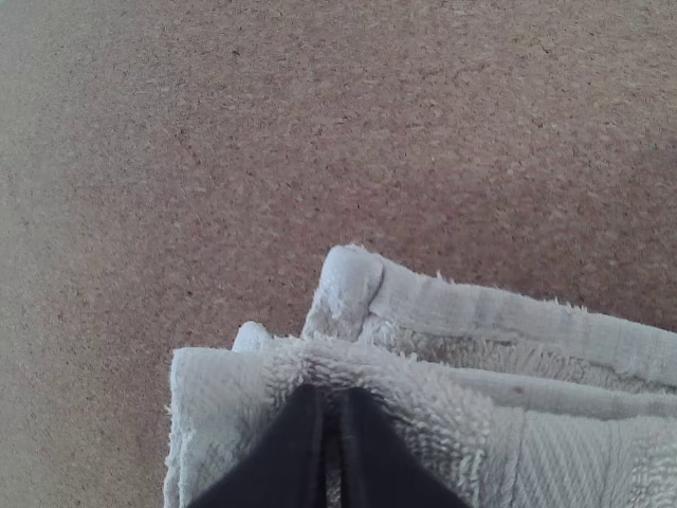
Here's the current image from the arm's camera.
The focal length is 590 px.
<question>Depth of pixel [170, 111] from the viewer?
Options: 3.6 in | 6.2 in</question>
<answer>6.2 in</answer>
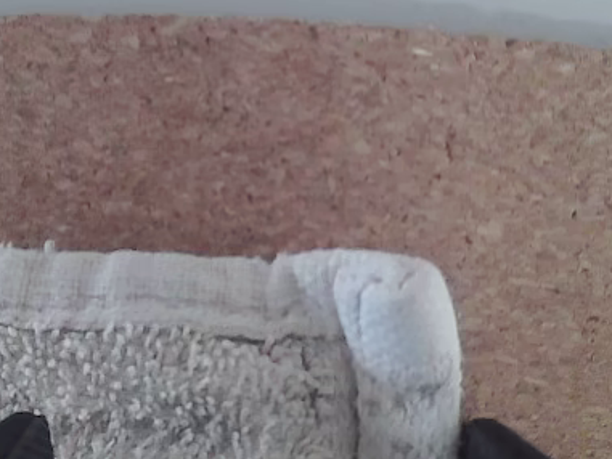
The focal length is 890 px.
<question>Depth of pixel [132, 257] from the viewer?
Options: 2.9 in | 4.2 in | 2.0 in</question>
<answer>4.2 in</answer>
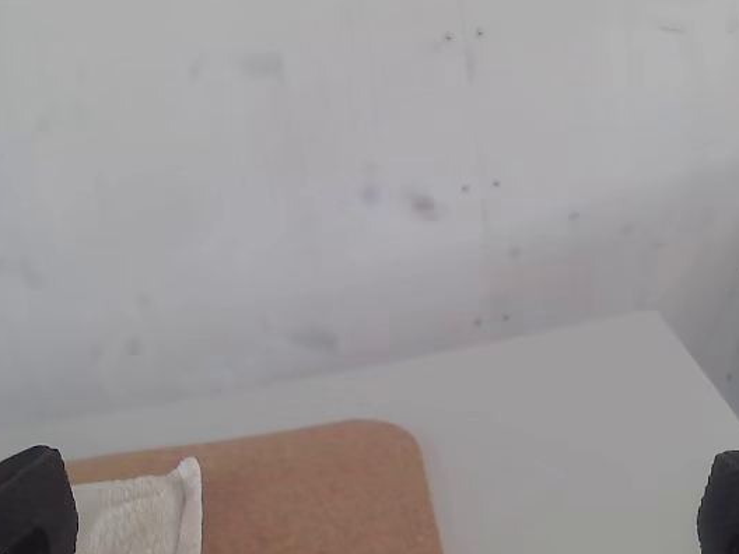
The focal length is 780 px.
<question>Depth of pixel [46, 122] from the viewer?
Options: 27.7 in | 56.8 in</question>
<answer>27.7 in</answer>
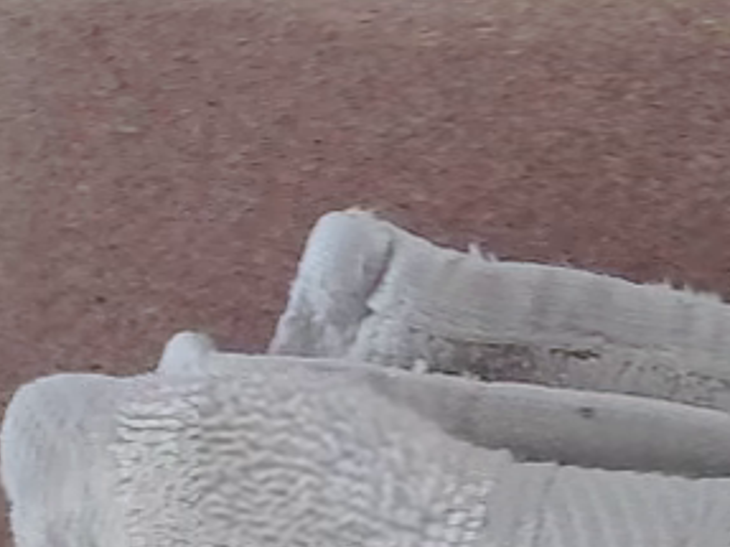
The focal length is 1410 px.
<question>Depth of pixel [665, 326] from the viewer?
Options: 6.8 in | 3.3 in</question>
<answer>6.8 in</answer>
